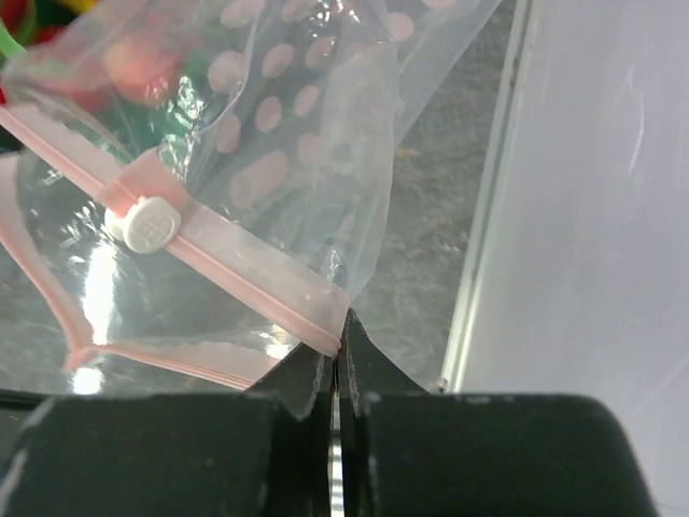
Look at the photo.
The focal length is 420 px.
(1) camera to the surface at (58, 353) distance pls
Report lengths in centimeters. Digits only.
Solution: 44.5
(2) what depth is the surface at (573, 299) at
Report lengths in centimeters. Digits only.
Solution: 37.9
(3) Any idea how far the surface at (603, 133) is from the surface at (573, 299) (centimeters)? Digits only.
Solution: 15.2
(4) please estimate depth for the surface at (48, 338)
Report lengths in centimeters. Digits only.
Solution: 44.2
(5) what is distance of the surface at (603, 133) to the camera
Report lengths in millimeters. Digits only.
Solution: 373
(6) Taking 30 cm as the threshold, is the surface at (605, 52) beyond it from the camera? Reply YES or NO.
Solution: YES
